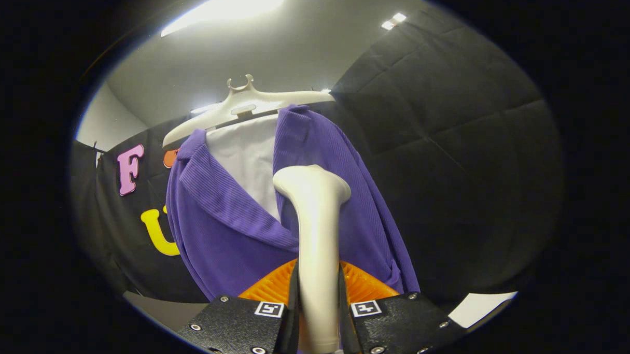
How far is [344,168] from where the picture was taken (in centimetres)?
26.5

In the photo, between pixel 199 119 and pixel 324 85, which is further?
pixel 324 85

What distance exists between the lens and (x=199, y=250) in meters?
0.19

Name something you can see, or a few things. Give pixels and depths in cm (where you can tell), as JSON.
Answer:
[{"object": "purple ribbed cardigan", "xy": [223, 232], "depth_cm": 21.0}, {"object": "white shirt", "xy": [249, 159], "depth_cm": 26.4}, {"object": "cream garment steamer", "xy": [317, 242], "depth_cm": 11.6}, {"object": "pale hanger", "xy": [239, 105]}]

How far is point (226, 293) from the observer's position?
17.7 centimetres

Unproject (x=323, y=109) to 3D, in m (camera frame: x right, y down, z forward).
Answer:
(0.019, -0.181, 0.365)

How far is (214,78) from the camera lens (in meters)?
1.61

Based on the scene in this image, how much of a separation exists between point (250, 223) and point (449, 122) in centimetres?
65.5

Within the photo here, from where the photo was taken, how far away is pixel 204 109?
2.21 metres

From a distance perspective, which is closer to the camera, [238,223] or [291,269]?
[291,269]

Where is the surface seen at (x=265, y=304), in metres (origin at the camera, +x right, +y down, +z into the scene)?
(-0.024, 0.070, 0.057)

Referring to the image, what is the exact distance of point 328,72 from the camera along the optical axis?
92.60 inches

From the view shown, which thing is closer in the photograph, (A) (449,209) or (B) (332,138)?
(B) (332,138)

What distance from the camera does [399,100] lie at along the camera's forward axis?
60.7cm

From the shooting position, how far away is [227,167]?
0.815ft

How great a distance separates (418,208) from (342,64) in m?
2.73

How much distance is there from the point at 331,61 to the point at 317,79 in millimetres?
521

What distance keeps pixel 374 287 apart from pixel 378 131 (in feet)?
2.75
